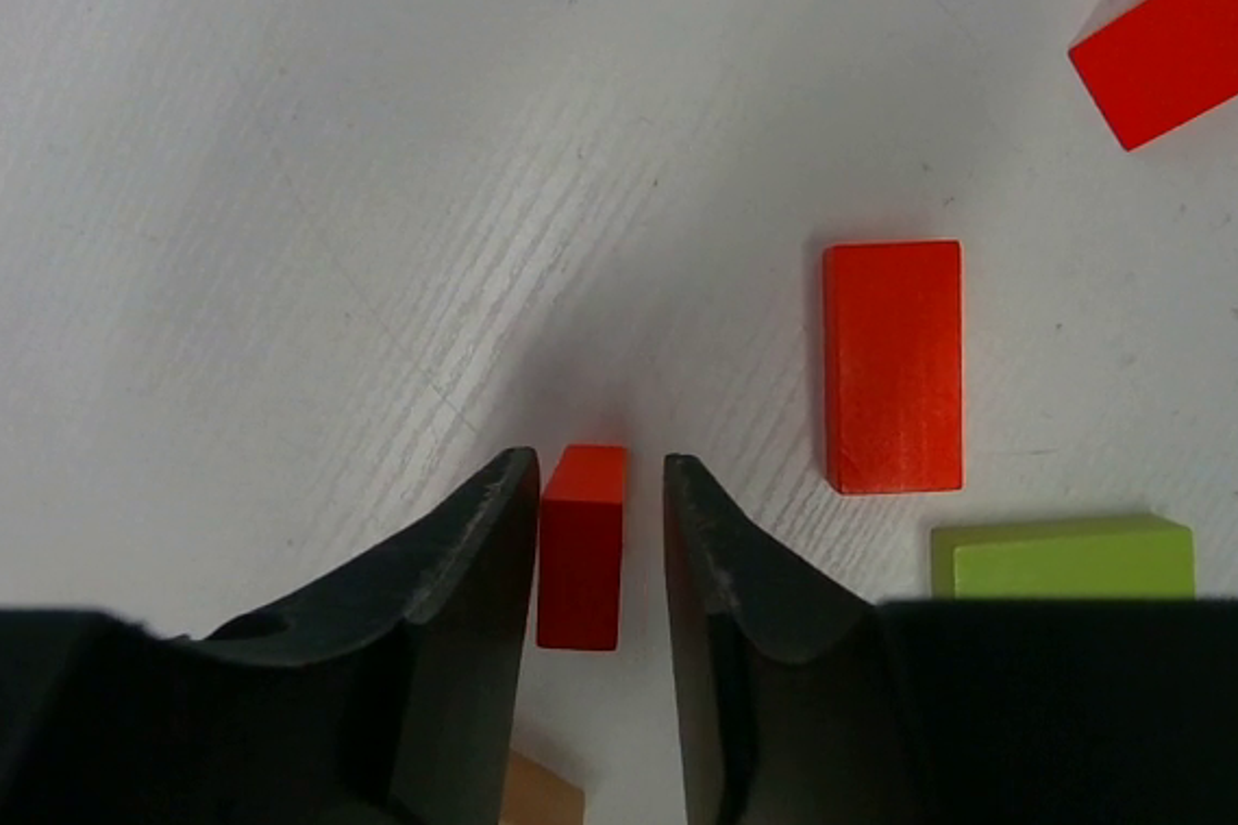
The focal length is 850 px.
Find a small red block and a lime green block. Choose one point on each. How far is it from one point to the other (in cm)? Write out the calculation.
Small red block: pixel (584, 497), depth ≈ 13.5 cm
Lime green block: pixel (1141, 556), depth ≈ 17.1 cm
Difference across the image ≈ 11.2 cm
Depth difference = 17.1 - 13.5 = 3.6 cm
Distance = sqrt(difference across the image^2 + depth difference^2) = sqrt(11.2^2 + 3.6^2) = 11.8 cm
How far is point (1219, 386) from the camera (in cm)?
18.0
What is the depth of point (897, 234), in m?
0.18
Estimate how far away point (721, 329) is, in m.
0.18
